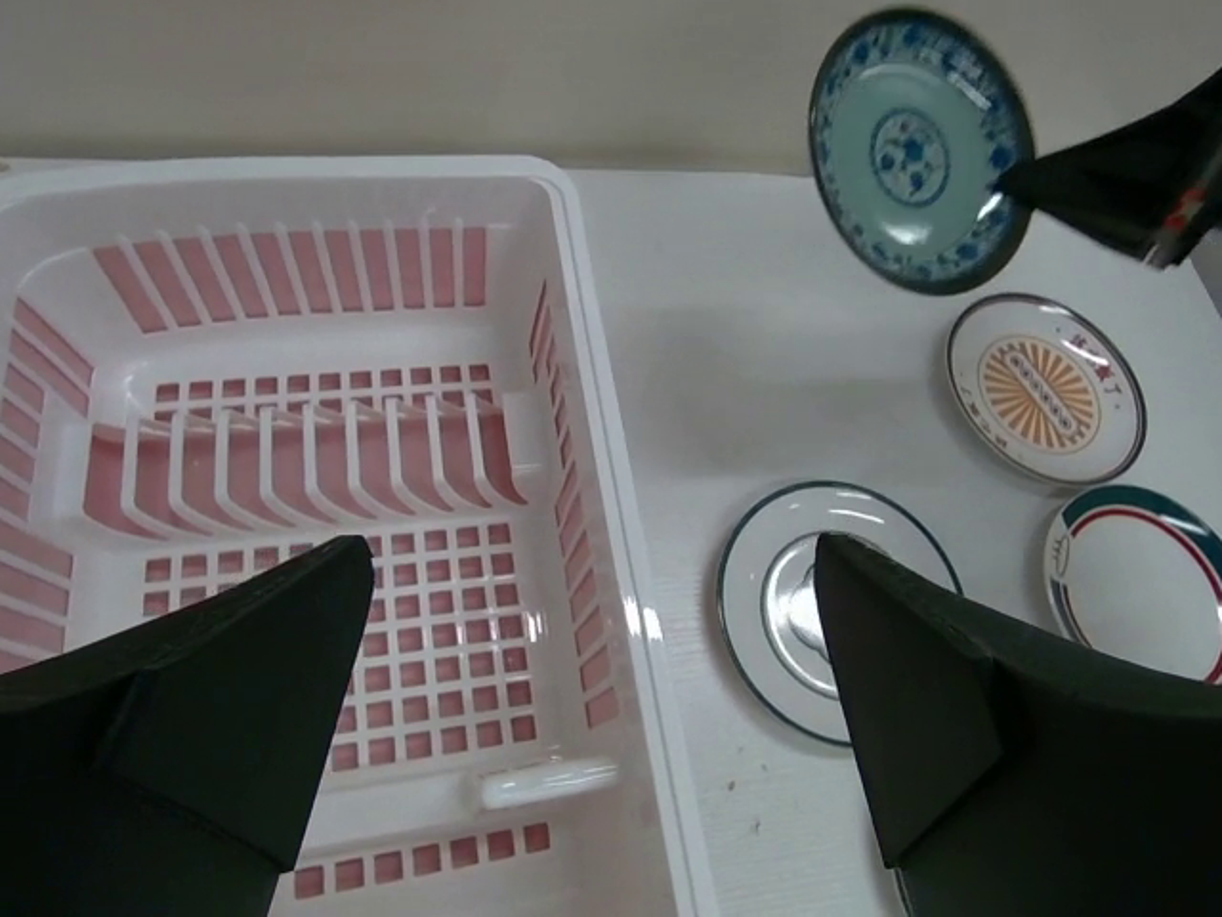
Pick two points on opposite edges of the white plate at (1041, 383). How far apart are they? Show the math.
Real size ≈ 17.9 cm
Edge pixels: (967, 310), (1126, 469)
Apparent size = √((1126 − 967)² + (469 − 310)²) = 225 px
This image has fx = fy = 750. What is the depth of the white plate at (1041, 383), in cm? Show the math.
Distance from the camera = focal length × real size / apparent size = 750 × 17.9 / 225 = 59.7 cm
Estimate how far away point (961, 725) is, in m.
0.09
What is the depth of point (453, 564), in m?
0.46
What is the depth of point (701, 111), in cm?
60.4
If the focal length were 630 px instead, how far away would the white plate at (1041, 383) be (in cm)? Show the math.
Distance from the camera = focal length × real size / apparent size = 630 × 17.9 / 225 = 50.1 cm
